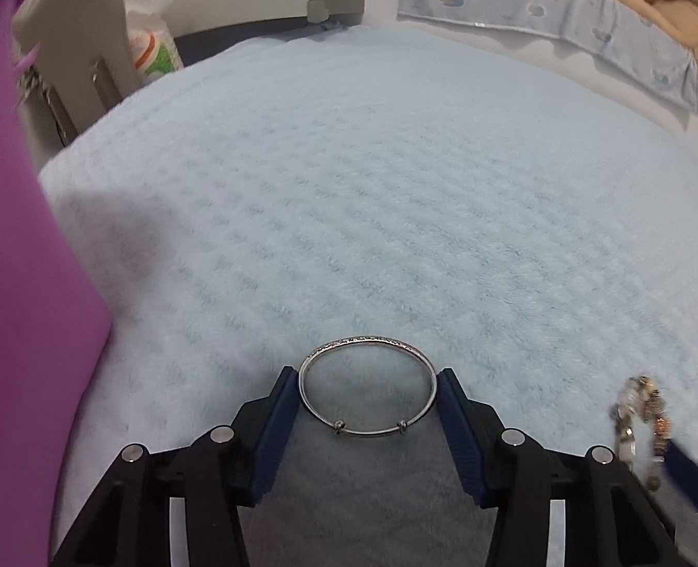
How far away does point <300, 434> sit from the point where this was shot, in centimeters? It's 10.7 cm away.
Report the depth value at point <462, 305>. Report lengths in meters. Depth: 0.143 m.
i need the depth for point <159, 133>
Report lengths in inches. It's roughly 10.3 in from the lens.
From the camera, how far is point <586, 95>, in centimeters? 55.4 cm.
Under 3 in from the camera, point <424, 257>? no
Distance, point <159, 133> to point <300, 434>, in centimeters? Approximately 31.9 cm.
